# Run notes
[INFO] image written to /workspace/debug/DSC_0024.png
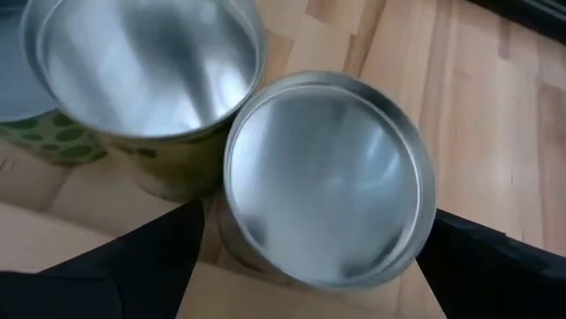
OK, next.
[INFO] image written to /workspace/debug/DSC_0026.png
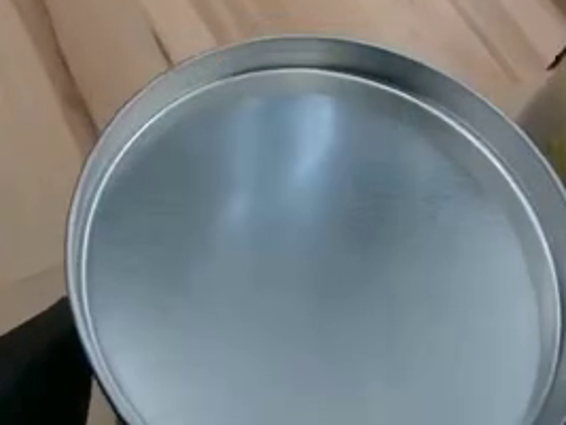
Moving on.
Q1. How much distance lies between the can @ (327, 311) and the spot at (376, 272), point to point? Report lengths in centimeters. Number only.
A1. 0.9

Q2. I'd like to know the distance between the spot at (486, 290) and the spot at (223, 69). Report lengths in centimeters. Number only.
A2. 4.7

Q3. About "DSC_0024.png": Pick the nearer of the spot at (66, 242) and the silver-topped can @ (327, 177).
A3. silver-topped can @ (327, 177)

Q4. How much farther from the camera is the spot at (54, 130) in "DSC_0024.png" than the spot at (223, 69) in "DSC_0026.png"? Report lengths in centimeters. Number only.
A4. 2.9

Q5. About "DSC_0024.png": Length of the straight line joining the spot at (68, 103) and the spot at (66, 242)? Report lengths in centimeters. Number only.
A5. 6.3

